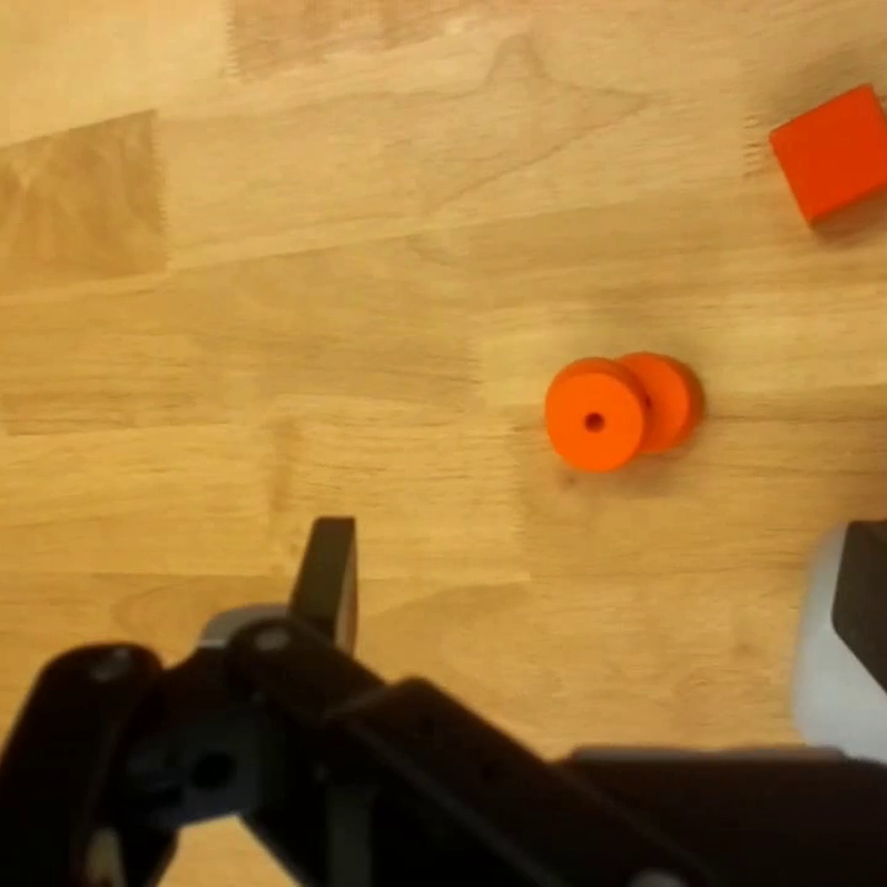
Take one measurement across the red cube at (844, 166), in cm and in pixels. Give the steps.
True span ≈ 3.4 cm
Edge pixels: (817, 108), (861, 201)
Apparent span = √((861 − 817)² + (201 − 108)²) = 103 px
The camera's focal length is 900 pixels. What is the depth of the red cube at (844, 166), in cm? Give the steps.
Distance = focal length × true span / apparent span = 900 × 3.4 / 103 = 29.7 cm
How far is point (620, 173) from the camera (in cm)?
34.9
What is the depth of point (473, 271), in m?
0.379
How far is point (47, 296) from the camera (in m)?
0.476
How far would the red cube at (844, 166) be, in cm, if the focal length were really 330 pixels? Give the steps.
Distance = focal length × true span / apparent span = 330 × 3.4 / 103 = 10.9 cm
